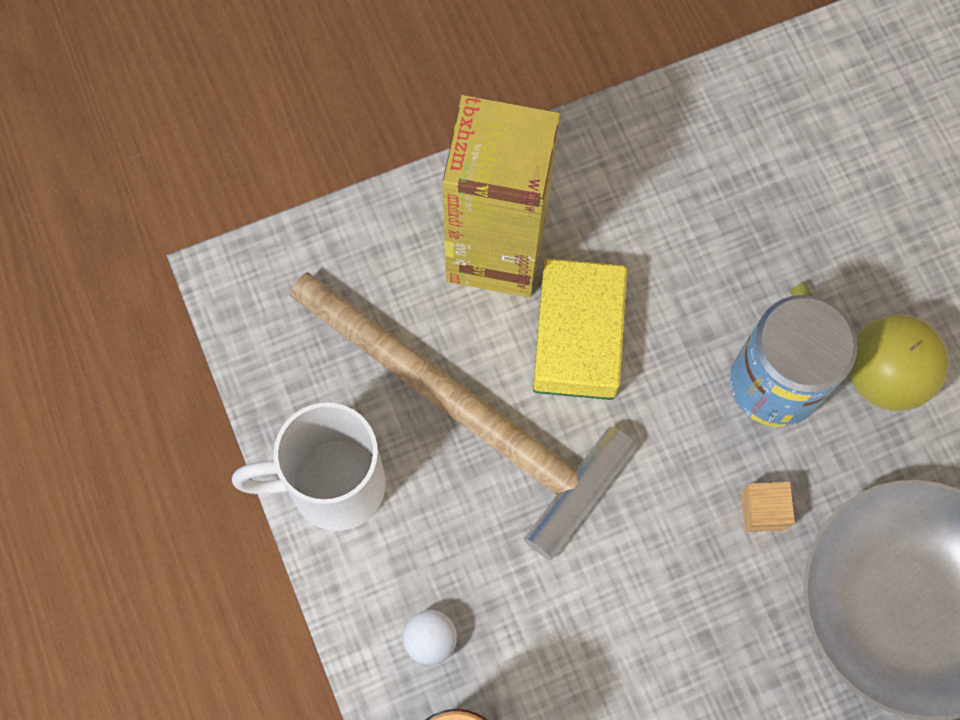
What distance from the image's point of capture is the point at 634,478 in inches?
43.12

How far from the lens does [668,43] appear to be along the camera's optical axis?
6.706 feet

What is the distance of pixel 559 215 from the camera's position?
115.9 cm

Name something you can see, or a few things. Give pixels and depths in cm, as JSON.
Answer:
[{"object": "box", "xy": [497, 194], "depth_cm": 95.5}, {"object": "block", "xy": [767, 507], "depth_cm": 105.8}]

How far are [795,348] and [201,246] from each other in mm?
482

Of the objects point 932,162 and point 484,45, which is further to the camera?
point 484,45

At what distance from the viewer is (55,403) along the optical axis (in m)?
1.88

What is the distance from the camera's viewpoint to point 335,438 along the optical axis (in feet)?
3.57

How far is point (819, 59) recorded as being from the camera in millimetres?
1204

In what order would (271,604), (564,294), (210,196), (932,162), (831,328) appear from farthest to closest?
1. (210,196)
2. (271,604)
3. (932,162)
4. (564,294)
5. (831,328)

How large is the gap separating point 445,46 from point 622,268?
1023 mm

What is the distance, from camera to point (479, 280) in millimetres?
1122

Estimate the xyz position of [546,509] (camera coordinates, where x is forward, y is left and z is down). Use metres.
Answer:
(1.070, -0.051, 0.114)

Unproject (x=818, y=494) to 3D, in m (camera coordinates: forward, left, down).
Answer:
(1.093, -0.263, 0.105)

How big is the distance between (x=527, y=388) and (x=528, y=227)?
165mm

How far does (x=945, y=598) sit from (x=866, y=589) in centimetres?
6.0

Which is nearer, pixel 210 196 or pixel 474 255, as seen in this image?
pixel 474 255

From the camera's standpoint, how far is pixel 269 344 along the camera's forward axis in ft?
3.69
